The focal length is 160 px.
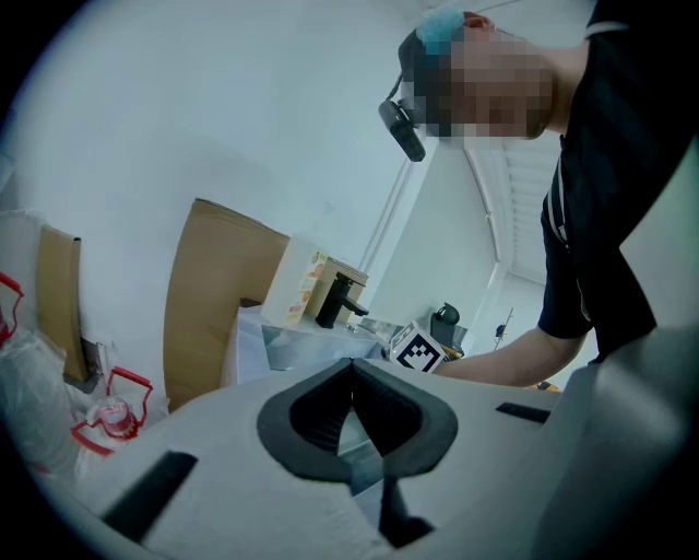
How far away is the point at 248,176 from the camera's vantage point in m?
0.37

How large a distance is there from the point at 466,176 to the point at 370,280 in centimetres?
174.4

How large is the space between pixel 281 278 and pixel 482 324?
165.98 inches

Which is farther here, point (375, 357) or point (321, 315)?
point (375, 357)

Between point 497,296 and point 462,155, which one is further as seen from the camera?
point 497,296

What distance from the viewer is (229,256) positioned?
0.39 meters

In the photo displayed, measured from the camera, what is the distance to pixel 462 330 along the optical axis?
111.55 inches

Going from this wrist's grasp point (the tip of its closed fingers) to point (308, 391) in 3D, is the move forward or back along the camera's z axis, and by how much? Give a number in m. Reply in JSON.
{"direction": "back", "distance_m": 0.044}

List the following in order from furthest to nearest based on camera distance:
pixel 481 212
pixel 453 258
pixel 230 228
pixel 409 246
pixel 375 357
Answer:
pixel 481 212
pixel 453 258
pixel 409 246
pixel 375 357
pixel 230 228

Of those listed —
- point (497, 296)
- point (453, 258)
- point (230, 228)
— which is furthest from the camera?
point (497, 296)

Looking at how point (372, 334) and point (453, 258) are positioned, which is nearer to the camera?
point (372, 334)

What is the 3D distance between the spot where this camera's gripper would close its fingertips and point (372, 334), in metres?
0.56

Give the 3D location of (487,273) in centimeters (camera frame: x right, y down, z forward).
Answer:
(272.2, -6.6, 269.4)

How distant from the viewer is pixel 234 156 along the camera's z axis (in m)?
0.33

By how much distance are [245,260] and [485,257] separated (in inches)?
128.53

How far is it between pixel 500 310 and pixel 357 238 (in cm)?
415.5

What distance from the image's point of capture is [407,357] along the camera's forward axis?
22.2cm

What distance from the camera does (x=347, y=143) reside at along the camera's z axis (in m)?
0.48

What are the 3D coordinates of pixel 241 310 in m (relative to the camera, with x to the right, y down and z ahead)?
(-0.257, 0.078, 0.347)

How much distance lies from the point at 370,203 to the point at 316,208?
230mm

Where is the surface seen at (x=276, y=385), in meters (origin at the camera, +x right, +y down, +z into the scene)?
(-0.036, 0.053, 0.069)

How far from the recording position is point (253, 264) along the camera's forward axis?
0.42 metres

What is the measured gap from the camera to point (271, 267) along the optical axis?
0.45 metres

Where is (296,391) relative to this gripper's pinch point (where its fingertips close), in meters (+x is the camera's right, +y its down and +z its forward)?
(-0.033, -0.001, -0.045)

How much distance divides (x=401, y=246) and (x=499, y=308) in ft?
11.96

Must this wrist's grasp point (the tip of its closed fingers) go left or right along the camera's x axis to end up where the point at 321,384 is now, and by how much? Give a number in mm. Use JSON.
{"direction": "left", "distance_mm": 22}

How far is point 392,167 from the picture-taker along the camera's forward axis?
61.7cm
